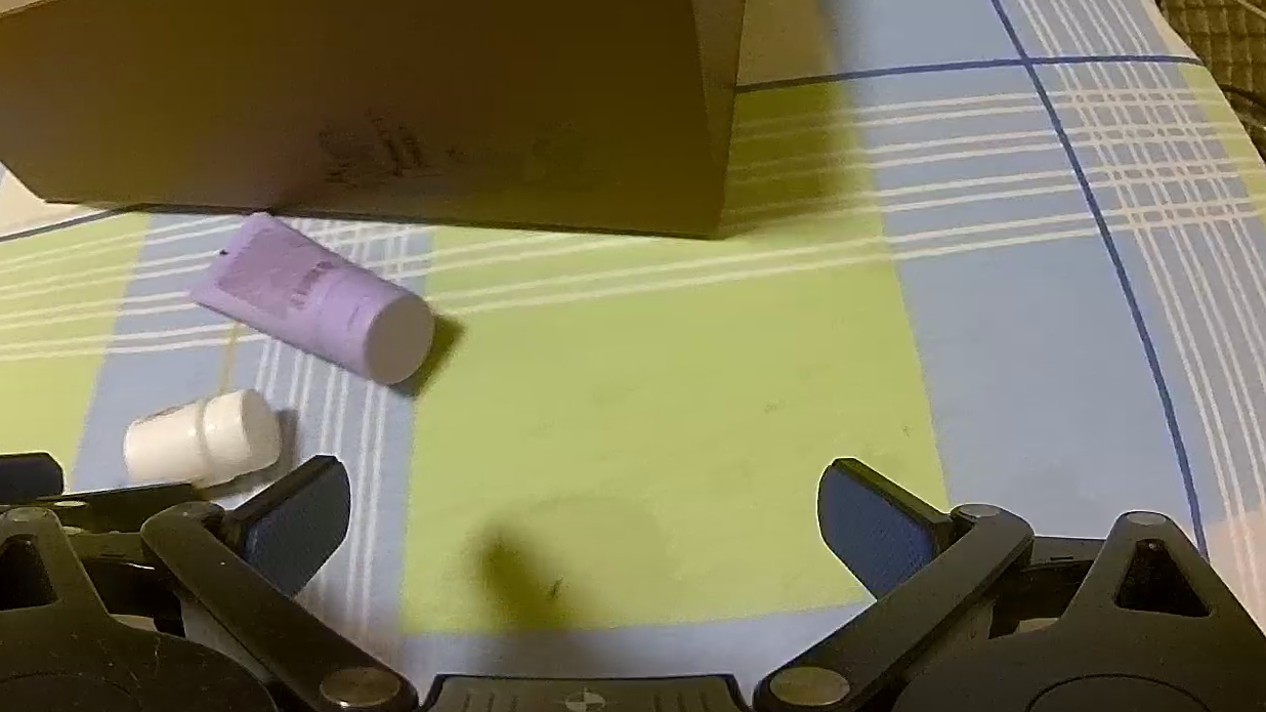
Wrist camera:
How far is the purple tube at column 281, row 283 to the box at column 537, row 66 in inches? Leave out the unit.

4.4

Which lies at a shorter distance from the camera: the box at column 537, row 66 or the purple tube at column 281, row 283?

box

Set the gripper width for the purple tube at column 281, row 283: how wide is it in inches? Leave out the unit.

1.2

